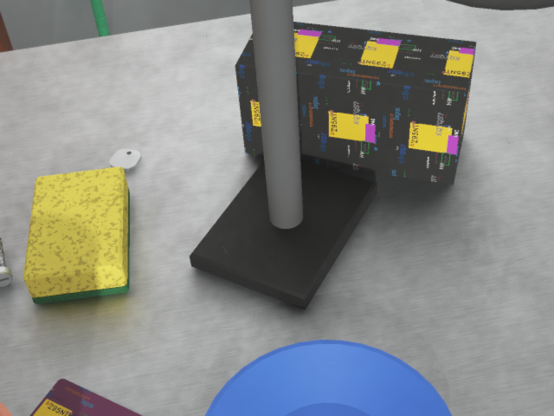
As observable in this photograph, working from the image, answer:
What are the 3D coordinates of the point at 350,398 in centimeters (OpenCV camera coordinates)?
(4.4, 11.4, 49.1)

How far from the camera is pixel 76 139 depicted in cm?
68.7

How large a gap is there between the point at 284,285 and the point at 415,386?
0.114 metres

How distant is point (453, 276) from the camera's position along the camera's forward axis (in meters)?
0.560

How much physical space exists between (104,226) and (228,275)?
0.309 feet

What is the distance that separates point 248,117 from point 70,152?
15.6cm

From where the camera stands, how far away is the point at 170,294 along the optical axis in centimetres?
56.4

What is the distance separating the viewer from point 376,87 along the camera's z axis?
0.578 m

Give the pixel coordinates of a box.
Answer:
(371, 100)

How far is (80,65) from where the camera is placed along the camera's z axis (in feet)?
2.501

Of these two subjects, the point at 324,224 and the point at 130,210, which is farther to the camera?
the point at 130,210

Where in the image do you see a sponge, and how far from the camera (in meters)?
(79,236), 0.568 meters

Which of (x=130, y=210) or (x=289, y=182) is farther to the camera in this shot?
(x=130, y=210)

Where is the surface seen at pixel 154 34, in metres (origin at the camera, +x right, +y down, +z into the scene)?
(-0.119, -0.168, 0.792)

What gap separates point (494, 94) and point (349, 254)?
220 mm

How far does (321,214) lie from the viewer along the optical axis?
0.588 m

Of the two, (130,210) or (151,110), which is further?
(151,110)

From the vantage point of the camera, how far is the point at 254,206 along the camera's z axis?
0.597 meters

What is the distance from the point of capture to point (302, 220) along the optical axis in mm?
585

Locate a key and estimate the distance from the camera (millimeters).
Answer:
(125,159), 661 millimeters
